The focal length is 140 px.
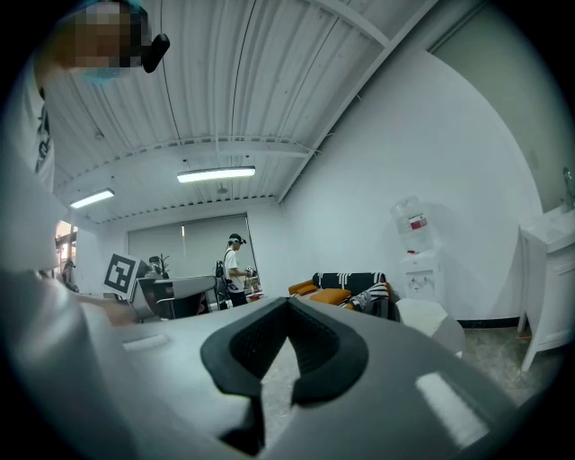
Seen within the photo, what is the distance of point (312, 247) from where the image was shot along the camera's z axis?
8.980 ft

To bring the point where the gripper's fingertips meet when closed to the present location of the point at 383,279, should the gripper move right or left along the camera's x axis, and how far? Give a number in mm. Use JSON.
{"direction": "right", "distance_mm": 1108}

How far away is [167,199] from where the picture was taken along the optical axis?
7.817 ft

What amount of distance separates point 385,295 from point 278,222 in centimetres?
296.4

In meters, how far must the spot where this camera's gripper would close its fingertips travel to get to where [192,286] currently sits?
0.160

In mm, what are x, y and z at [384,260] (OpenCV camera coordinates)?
(1104, 355, 1341)

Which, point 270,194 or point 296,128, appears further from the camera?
point 270,194

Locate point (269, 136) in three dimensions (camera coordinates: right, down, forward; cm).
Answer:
(-29.4, -138.9, 177.1)

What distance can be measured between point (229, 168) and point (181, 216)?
2.182 meters

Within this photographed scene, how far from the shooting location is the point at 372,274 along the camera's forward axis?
146.3 cm

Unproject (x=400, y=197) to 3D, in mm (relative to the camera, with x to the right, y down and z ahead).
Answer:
(1101, -317, 1095)

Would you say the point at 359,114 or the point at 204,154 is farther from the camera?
the point at 204,154

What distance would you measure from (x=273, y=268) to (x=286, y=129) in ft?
9.735

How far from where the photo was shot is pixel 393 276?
125.1cm

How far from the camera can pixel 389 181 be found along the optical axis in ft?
3.833

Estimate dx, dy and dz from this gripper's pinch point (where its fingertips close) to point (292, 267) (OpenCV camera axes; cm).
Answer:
(10.3, 95.7, 339.1)

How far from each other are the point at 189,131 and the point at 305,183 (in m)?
2.138

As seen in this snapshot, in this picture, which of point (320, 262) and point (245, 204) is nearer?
point (320, 262)

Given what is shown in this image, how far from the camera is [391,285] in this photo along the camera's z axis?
1272mm

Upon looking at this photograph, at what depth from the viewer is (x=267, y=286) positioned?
3.210 m

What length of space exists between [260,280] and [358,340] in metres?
3.452

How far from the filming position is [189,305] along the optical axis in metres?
0.177

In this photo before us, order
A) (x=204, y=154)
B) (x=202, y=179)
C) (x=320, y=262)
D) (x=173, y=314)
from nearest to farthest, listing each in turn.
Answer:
(x=173, y=314), (x=204, y=154), (x=202, y=179), (x=320, y=262)

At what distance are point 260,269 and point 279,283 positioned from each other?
62.8 centimetres

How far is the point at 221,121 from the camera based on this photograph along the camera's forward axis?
1.312 metres

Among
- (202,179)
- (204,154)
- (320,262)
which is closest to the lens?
(204,154)

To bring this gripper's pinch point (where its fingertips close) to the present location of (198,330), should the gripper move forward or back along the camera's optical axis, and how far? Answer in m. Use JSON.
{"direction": "back", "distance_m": 0.053}
